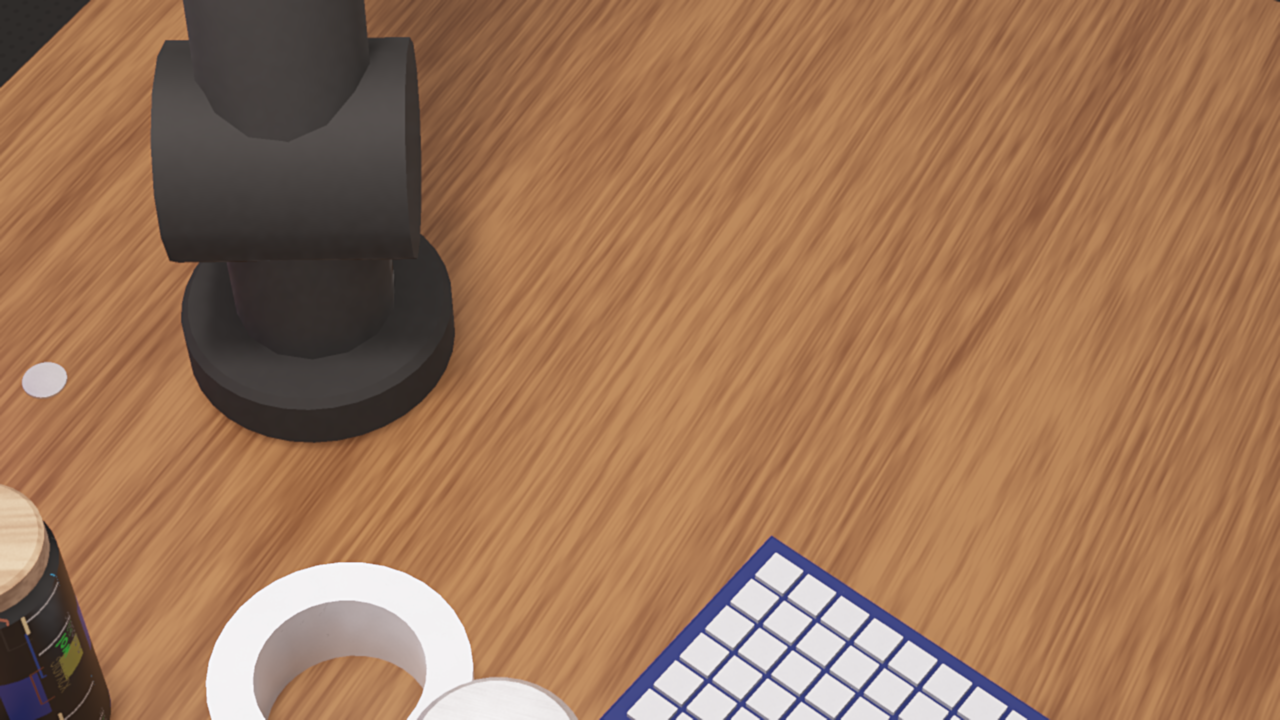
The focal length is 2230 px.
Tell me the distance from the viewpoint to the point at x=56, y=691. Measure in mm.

approximately 943 millimetres

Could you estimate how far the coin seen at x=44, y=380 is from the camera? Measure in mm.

approximately 1128 millimetres

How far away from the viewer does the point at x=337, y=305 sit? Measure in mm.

approximately 1071 millimetres

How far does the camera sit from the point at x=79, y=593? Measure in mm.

approximately 1052 millimetres

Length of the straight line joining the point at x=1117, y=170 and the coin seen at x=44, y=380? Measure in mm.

approximately 586 millimetres

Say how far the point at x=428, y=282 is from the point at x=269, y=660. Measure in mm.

approximately 227 millimetres

